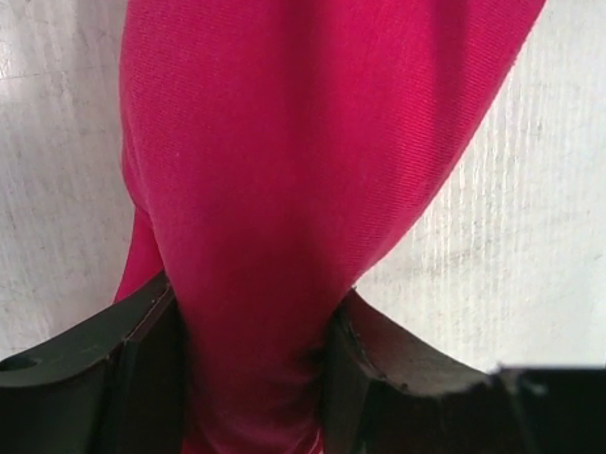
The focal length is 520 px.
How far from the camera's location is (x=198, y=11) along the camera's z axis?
89 millimetres

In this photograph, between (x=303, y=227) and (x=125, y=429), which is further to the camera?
(x=303, y=227)

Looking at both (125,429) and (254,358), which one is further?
(254,358)

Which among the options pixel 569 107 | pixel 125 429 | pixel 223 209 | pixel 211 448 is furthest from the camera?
pixel 569 107

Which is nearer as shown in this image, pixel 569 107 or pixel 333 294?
pixel 333 294

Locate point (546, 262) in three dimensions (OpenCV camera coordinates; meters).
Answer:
(0.102, 0.015, 0.224)

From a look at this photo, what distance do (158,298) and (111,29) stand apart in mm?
70

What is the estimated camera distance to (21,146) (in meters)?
0.127

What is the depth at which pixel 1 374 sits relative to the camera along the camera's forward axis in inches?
2.53

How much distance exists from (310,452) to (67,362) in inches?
2.77

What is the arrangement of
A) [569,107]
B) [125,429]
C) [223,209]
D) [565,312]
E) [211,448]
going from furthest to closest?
[565,312], [569,107], [211,448], [223,209], [125,429]

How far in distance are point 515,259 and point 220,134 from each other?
0.534 ft

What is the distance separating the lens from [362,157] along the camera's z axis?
0.312 ft

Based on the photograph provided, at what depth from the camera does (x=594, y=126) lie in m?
0.210

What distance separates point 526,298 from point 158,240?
177mm

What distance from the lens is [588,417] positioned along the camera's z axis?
33 mm

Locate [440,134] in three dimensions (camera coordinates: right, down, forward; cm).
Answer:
(2.5, -1.7, 9.7)

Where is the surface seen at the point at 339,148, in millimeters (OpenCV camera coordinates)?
(6, -14, 94)

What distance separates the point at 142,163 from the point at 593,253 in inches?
8.33

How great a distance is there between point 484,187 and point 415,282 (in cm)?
4.4

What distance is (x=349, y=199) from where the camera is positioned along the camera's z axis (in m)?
0.098

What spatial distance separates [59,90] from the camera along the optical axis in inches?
4.99

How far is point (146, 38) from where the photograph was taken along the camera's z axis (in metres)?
0.091
